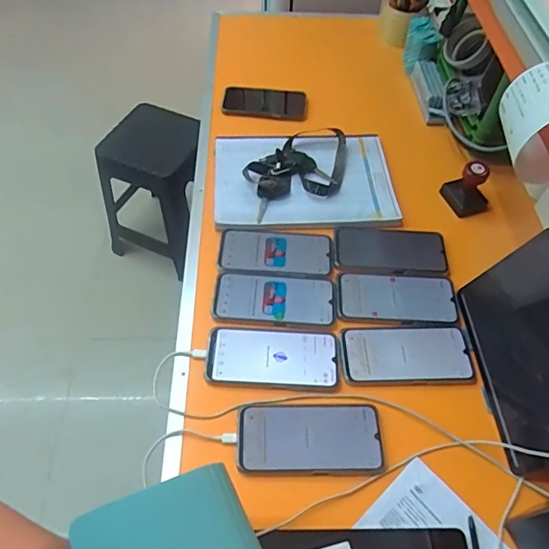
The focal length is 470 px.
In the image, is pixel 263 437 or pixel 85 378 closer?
pixel 263 437

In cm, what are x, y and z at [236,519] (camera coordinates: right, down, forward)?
(-3.2, 20.4, 39.6)

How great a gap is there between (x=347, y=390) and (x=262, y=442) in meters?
0.125

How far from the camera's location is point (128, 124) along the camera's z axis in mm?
1443

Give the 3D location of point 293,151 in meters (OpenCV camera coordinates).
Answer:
(0.033, -0.211, 0.809)

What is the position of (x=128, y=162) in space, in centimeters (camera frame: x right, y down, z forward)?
(-42.9, -32.8, 139.2)

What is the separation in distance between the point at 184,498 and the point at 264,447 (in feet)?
0.603

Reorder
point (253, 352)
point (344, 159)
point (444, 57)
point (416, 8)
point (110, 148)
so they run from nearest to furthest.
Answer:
point (253, 352) < point (344, 159) < point (444, 57) < point (416, 8) < point (110, 148)

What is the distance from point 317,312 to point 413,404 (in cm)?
17.0

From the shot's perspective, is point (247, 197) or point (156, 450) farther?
point (247, 197)

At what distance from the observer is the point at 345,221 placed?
745 millimetres

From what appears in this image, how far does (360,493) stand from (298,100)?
0.778 metres

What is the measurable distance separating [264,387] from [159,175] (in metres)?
0.977

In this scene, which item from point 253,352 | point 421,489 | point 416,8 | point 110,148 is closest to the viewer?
point 421,489

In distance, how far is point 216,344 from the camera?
24.38 inches

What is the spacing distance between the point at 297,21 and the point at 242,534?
1080 mm

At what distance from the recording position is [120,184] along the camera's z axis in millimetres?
1645

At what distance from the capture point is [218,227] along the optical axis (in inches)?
28.77

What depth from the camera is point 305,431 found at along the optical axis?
22.36 inches

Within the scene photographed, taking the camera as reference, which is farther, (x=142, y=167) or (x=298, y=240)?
(x=142, y=167)

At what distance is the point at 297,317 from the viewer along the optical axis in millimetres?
653

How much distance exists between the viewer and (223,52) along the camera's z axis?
1.081 meters

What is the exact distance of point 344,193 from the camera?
774 mm
